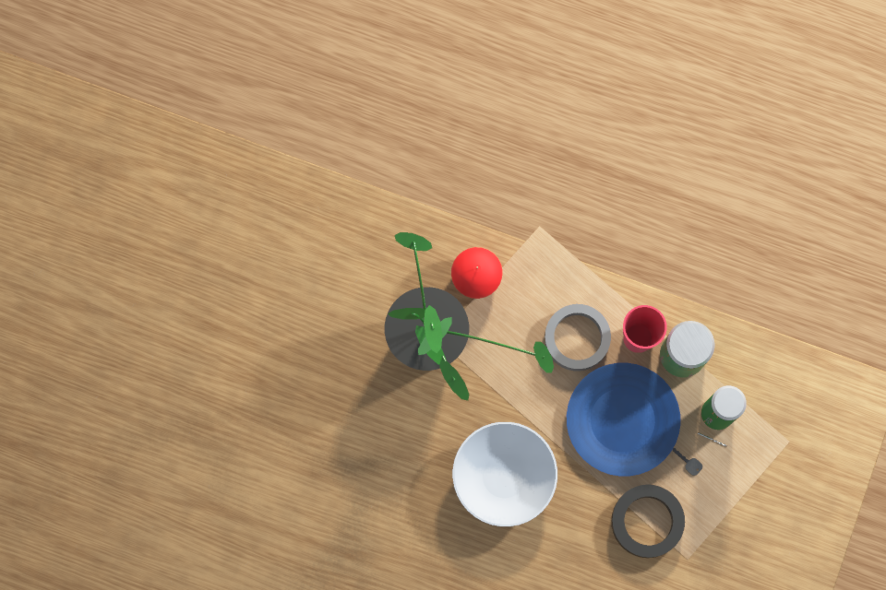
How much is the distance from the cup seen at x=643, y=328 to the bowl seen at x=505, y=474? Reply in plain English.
Estimated: 0.32 m.
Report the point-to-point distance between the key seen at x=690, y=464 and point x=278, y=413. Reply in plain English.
Just about 0.66 m.
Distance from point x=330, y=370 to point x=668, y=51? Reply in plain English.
1.35 m
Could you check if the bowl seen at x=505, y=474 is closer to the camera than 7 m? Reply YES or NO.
YES.
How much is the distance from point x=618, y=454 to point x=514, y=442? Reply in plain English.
Around 0.17 m.
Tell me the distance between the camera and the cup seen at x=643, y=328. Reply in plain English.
3.25 m or so.
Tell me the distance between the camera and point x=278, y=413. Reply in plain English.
I'd estimate 3.23 m.
